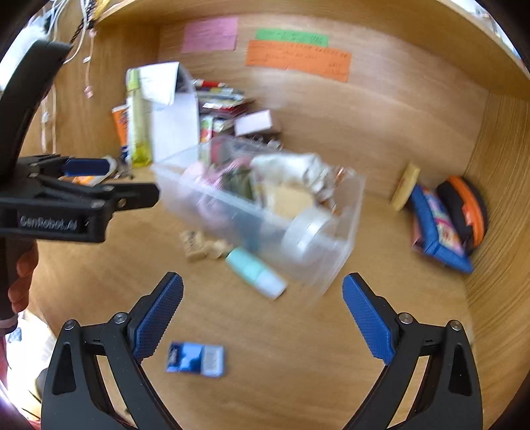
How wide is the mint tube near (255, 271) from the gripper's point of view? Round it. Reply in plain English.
From the image, the width of the mint tube near (255, 271) is estimated at 3 cm.
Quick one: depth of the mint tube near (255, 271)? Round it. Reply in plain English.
Along the camera's viewing axis, the mint tube near (255, 271) is 21 cm out.
